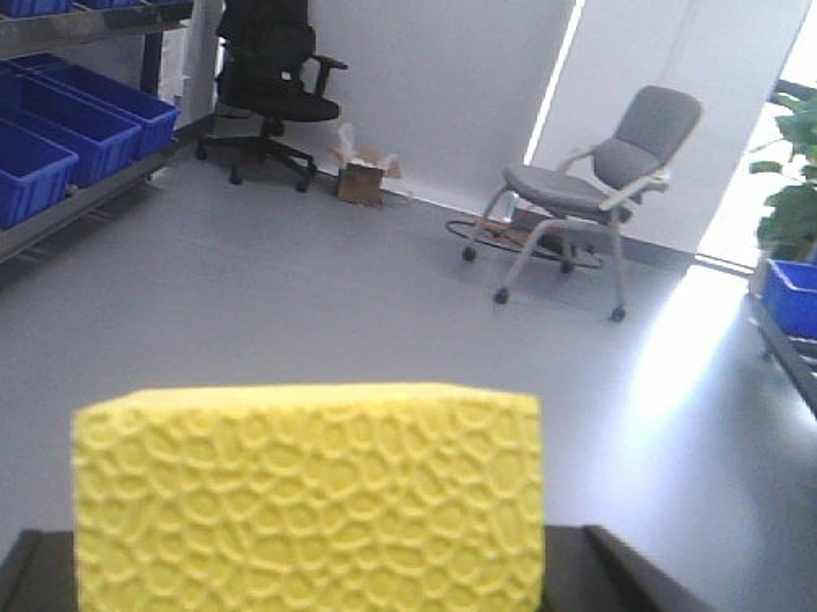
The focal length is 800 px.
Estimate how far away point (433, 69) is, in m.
4.17
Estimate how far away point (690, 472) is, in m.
2.33
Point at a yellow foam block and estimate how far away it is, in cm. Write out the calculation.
Pixel: (310, 560)
Endpoints: (80, 582), (539, 582)
Span in pixels = 539 - 80 = 459 px
Actual span ≈ 5.2 cm
Depth = focal length · actual span / span in pixels = 800 · 5.2 / 459 = 9.1 cm
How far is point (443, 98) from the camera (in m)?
4.22
